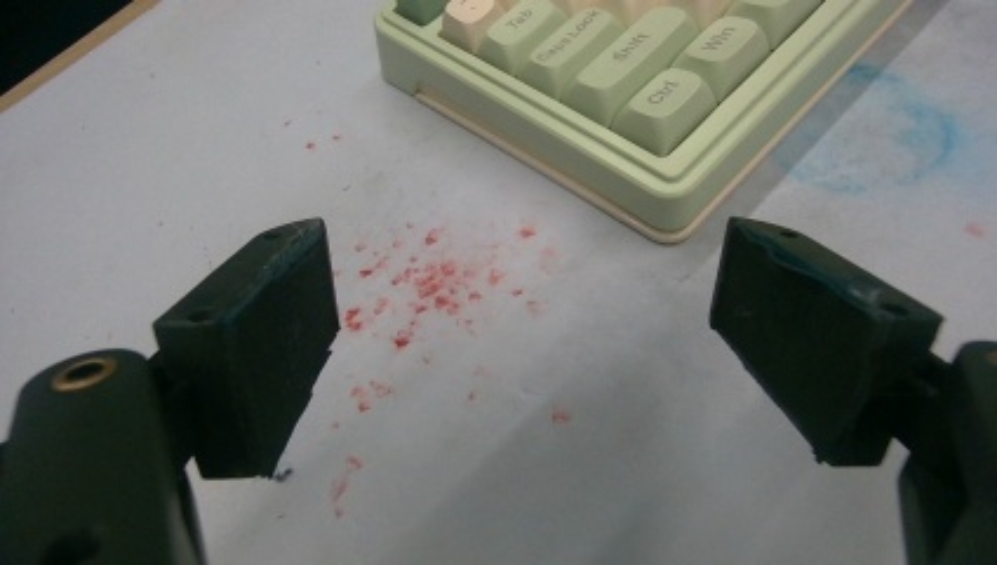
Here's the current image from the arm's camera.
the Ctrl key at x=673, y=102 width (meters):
0.02
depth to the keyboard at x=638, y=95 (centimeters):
13
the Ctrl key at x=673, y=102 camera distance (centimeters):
13
